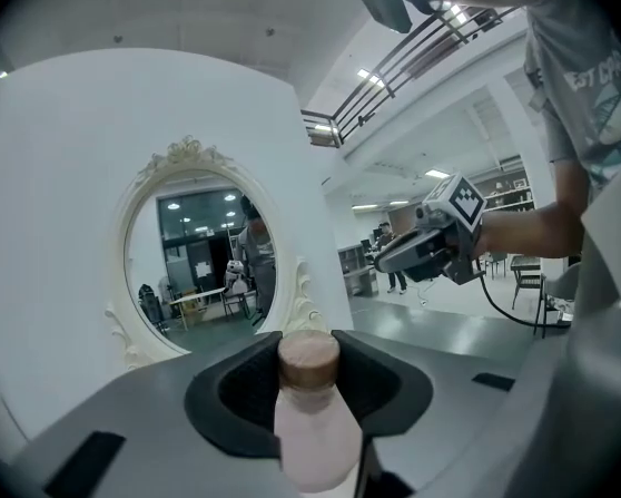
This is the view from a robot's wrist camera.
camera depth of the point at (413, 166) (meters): 3.294
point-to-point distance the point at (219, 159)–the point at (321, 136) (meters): 2.940
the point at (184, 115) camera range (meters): 0.395
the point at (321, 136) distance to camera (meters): 2.717
